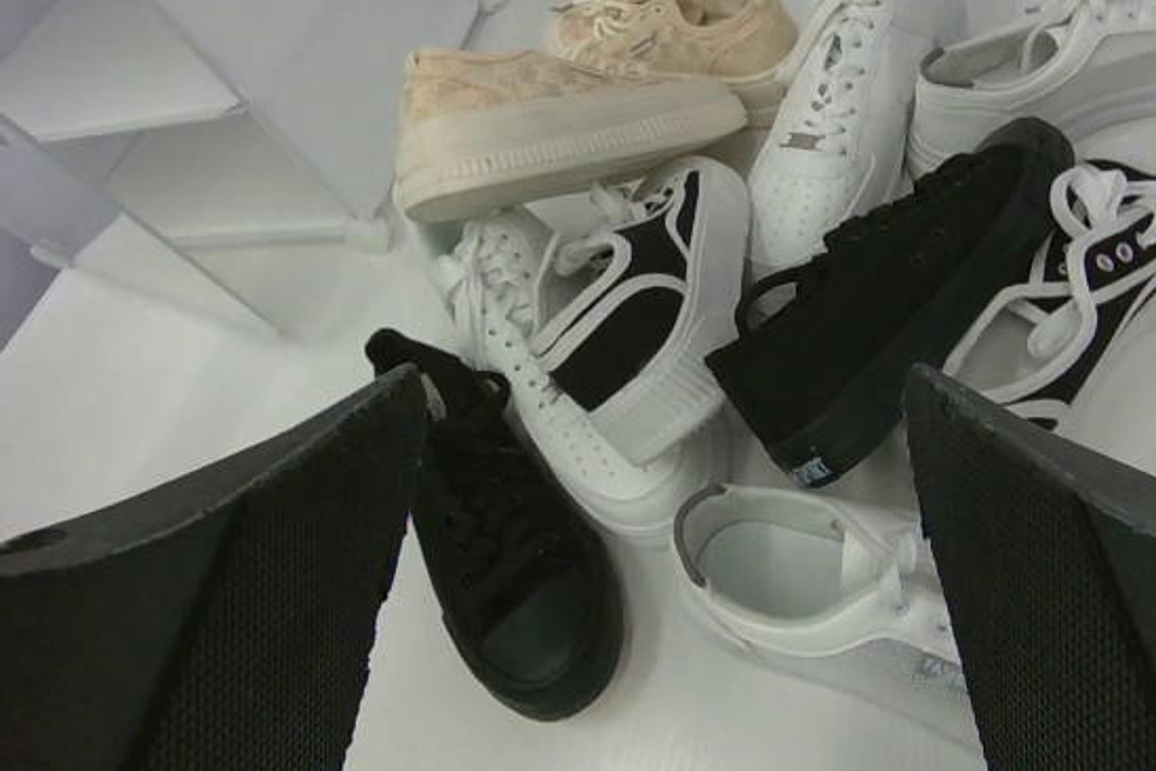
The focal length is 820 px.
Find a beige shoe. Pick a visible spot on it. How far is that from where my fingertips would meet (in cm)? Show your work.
Where the fingertips would meet: at (659, 386), depth ≈ 14.9 cm
Beige shoe: at (502, 131), depth ≈ 43.2 cm
Forward = object depth − fingertip depth = 43.2 − 14.9 = 28.3 cm
Right of the fingertips ≈ -8.6 cm
Down from the fingertips ≈ -9.4 cm
Distance = √(forward² + right² + down²) = √(28.3² + (-8.6)² + (-9.4)²) = 31.0 cm
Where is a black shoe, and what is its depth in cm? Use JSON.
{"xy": [906, 274], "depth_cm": 36.8}
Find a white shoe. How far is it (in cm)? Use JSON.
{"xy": [1110, 53], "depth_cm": 45.5}
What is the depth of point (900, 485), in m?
0.393
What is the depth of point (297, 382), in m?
0.611
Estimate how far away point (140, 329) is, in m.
0.715
